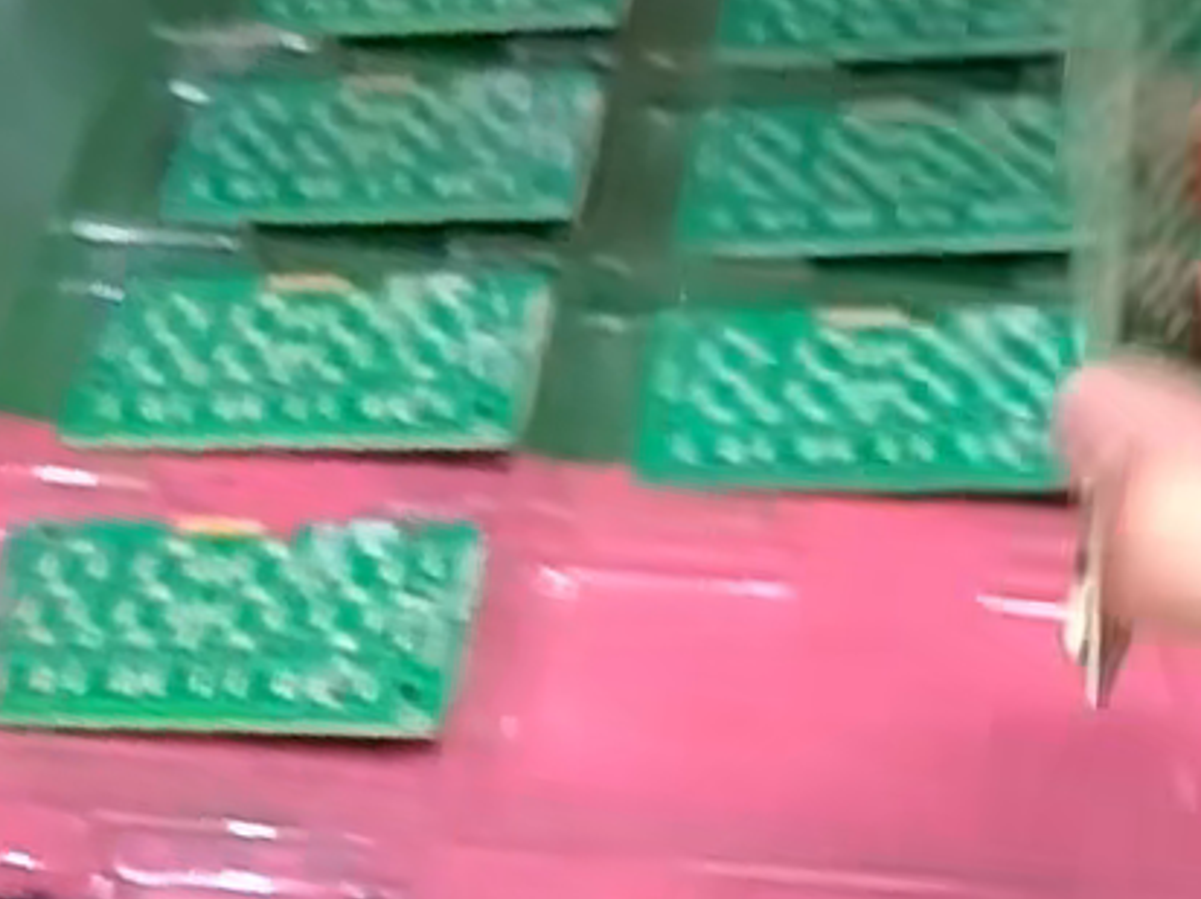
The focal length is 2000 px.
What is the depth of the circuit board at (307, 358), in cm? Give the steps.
Edge pixels: (82, 358), (544, 358)
Physical size ≈ 9.5 cm
Size in pixels = 544 - 82 = 462 px
Distance = focal length · physical size / size in pixels = 2000 · 9.5 / 462 = 41.1 cm
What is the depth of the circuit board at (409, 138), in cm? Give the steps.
Edge pixels: (169, 154), (597, 149)
Physical size ≈ 9.6 cm
Size in pixels = √((597 - 169)² + (154 - 149)²) = 428 px
Distance = focal length · physical size / size in pixels = 2000 · 9.6 / 428 = 44.9 cm
